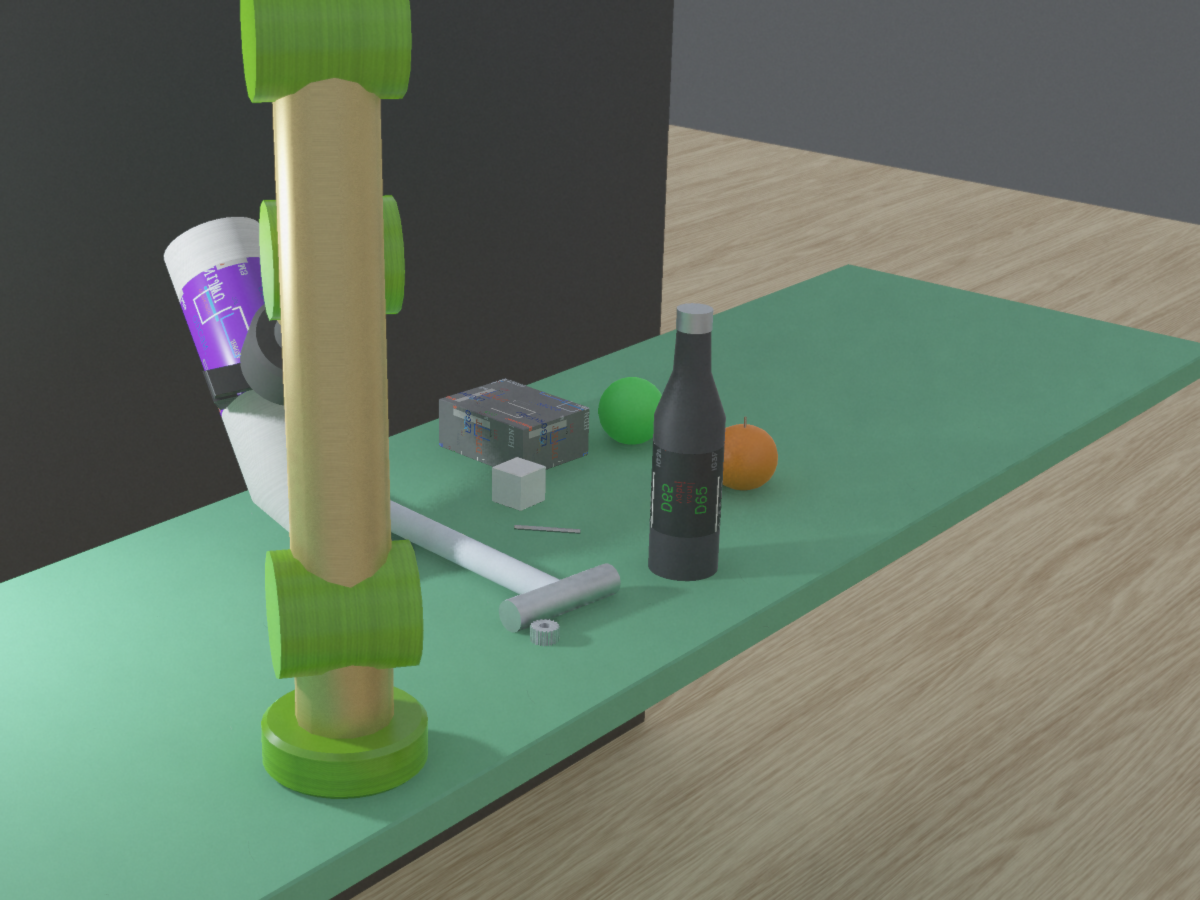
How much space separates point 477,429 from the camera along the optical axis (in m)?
1.97

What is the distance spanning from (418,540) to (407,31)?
0.61 meters

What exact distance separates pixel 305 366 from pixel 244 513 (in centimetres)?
55.0

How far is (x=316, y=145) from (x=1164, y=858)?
1.95 metres

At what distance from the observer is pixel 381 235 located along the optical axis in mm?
1324

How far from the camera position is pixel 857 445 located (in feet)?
6.72

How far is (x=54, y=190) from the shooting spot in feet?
6.61

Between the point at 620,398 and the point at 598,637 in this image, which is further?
the point at 620,398

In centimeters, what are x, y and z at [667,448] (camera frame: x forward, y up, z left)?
(169.8, 0.1, -5.6)

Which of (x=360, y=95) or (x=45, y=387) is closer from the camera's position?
(x=360, y=95)

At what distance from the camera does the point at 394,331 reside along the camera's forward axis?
246.3 centimetres

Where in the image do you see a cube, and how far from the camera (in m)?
[518,483], 1.857 m

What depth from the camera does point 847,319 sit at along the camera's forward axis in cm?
244.4

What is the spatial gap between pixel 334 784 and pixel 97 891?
0.18 metres

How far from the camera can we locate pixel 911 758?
120.12 inches

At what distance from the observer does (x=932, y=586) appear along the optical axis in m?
3.63

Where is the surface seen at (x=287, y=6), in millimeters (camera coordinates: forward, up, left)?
(1242, 268, 189)

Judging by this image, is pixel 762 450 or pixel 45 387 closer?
pixel 762 450
